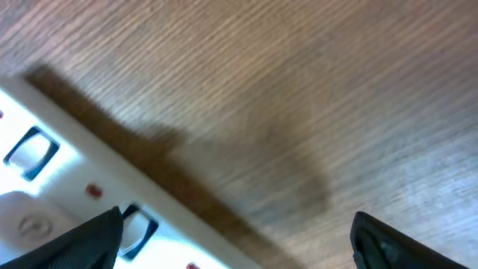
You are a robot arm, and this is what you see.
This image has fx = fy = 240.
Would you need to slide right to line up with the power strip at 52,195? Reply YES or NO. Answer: NO.
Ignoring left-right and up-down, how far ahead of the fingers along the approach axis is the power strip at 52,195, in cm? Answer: 1.5
